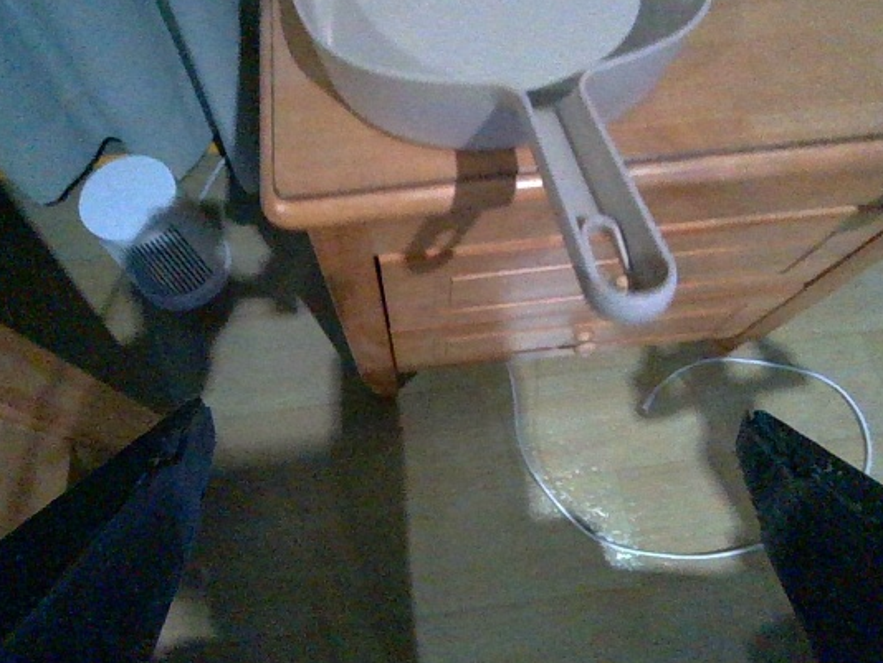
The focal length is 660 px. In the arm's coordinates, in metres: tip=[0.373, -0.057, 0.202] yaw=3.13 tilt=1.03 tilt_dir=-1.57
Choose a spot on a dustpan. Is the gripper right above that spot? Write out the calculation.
Dustpan: pixel (533, 42)
Where the gripper would land: (422, 619)
Gap right in the image ≈ 0.057 m
Gap up in the image ≈ 0.284 m
Image right, in the arm's axes = (cos(yaw), sin(yaw)) = (cos(3.13), sin(3.13)) = (-1.000, 0.012)
Image up, in the arm's axes = (-sin(yaw), cos(yaw)) = (-0.012, -1.000)
Move = gap right * image right + gap up * image up = 0.057 * (-1.000, 0.012) + 0.284 * (-0.012, -1.000) = (-0.060, -0.283) m
Target = tip + move = (0.373, -0.057) + (-0.060, -0.283) = (0.313, -0.340) m
Length of the move = sqrt((-0.060)^2 + (-0.283)^2) = 0.289 m
Lined up (within 0.02 m)? 0.289 >= 0.02, so no
